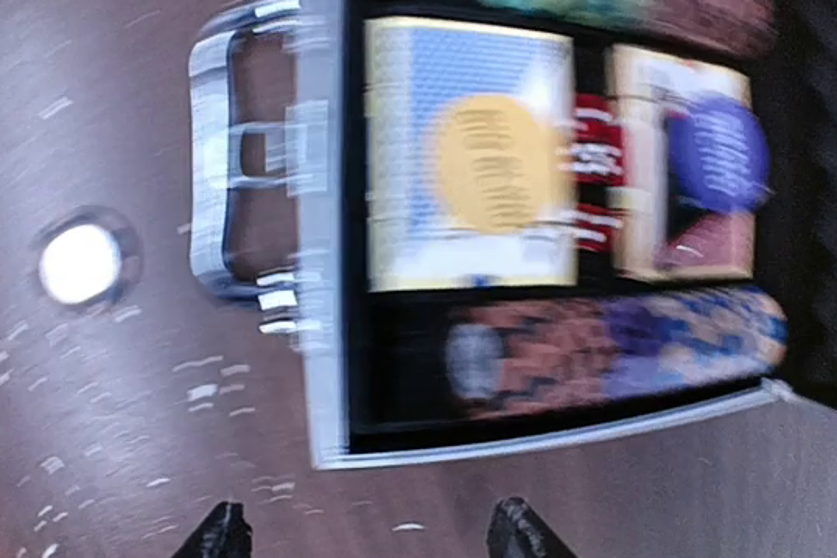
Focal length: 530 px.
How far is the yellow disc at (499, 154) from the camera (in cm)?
17.3
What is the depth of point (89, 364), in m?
0.177
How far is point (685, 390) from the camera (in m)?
0.173
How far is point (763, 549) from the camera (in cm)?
23.3
